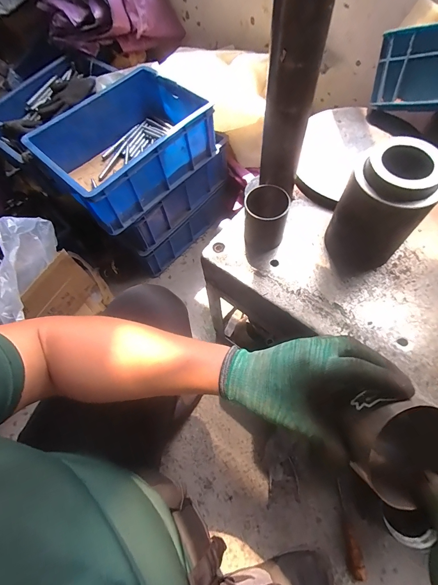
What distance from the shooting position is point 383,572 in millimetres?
673

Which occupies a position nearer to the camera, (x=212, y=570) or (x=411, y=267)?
(x=212, y=570)

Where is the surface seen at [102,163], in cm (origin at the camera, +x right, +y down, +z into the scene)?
(-33.5, -37.2, 86.0)

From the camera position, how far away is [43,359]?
34.9 centimetres

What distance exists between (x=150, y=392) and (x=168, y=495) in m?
0.156

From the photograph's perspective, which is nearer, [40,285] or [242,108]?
[40,285]

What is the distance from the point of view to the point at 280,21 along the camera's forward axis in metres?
0.324

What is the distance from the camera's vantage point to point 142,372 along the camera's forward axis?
0.350 metres

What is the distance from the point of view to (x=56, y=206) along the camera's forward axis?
1106mm

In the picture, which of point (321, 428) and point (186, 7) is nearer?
point (321, 428)

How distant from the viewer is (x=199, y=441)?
0.796 m

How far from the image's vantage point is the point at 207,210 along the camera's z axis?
1005 millimetres

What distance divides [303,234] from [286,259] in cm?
5.9

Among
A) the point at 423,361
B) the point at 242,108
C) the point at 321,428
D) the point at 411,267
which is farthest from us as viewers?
the point at 242,108

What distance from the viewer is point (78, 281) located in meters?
0.802

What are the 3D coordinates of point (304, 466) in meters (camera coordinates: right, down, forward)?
(0.225, 0.456, 0.781)

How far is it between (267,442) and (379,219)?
58.2cm

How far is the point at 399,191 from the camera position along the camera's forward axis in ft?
1.209

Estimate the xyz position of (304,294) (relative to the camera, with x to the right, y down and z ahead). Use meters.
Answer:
(0.139, 0.003, 0.483)

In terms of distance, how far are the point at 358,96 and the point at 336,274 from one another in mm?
698

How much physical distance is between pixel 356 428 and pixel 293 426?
0.056 metres

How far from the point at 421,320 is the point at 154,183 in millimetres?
645

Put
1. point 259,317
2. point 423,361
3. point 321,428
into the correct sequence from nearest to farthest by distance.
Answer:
point 321,428 → point 423,361 → point 259,317
